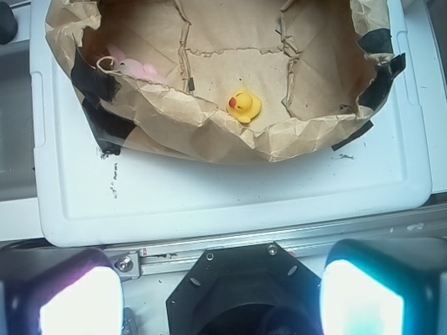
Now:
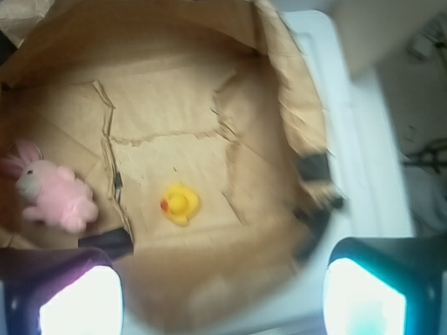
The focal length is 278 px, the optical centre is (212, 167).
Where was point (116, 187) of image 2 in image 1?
[190, 89]
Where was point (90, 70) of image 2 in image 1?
out of view
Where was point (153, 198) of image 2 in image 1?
[220, 100]
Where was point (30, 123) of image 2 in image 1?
[119, 33]
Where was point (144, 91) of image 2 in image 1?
[217, 11]
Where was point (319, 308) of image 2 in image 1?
[365, 214]
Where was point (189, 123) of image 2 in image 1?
[254, 40]
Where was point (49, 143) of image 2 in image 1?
[134, 50]
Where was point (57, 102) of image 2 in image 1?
[142, 17]
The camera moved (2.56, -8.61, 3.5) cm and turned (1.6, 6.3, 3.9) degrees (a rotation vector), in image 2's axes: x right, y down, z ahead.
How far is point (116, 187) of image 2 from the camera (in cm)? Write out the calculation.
In image 1: (190, 89)
Lens distortion: small
Without the rotation = (190, 89) rotated by (-1.6, -6.3, -3.9) degrees = (154, 99)
Parallax in y = 99 - 187 = -88 px
Pixels from centre = 99 - 167 = -68 px
Depth = (focal length · move down - pixels from centre · move ahead) / parallax = (278 · (-8.61) - (-68) · 3.5) / (-88) = (-2393.58 - (-238)) / (-88) = -2155.58 / (-88) = 24.5 cm
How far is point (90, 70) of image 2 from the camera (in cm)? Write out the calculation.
In image 1: out of view, so can't triangulate
Depth by eye ≈ 25.2 cm
